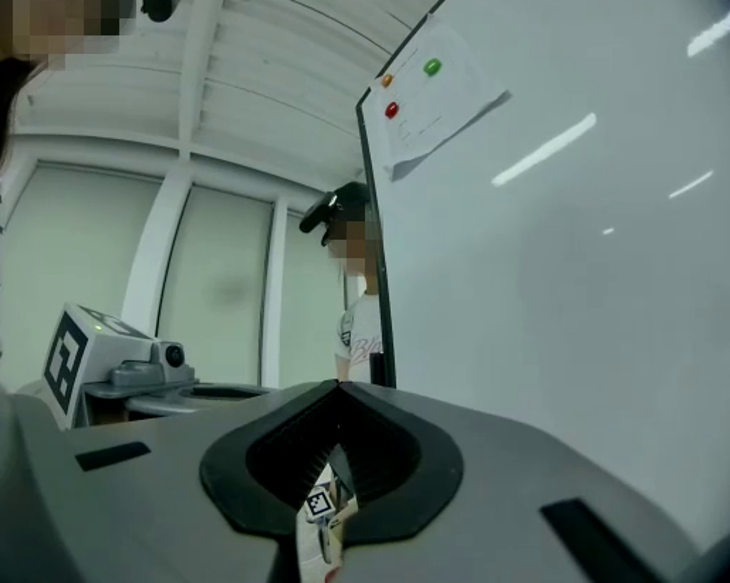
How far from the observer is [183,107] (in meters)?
0.828

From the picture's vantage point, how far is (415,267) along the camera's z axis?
0.839 ft

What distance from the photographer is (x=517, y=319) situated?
0.519 feet

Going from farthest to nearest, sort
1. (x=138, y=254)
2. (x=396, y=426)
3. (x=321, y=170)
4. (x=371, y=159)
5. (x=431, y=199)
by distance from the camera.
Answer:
(x=321, y=170), (x=138, y=254), (x=371, y=159), (x=431, y=199), (x=396, y=426)

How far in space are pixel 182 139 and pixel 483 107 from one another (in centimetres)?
200.8

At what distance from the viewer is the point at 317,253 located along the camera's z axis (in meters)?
2.142

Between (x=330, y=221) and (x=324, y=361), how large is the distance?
184.5 cm

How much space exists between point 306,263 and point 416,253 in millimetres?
1924

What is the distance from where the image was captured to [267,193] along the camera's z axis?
1.695m

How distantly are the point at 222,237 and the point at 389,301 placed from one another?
184.7 cm

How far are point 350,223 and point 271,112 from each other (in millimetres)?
1525

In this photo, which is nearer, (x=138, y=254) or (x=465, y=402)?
(x=465, y=402)

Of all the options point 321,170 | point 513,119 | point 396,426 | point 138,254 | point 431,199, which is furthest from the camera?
point 321,170

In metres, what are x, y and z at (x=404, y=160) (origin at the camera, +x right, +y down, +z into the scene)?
(0.058, -0.178, 0.265)

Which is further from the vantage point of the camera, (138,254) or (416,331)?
(138,254)

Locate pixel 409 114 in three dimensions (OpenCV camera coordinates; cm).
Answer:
(7.8, -27.4, 27.2)

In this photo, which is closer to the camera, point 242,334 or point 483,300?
point 483,300

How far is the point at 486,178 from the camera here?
0.182 meters

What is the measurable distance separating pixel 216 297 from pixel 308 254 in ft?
3.161

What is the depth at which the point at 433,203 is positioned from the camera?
237 millimetres

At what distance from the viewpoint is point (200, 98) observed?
2.956ft

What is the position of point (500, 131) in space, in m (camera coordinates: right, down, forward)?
(0.139, -0.153, 0.163)

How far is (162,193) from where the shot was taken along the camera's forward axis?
1.149m
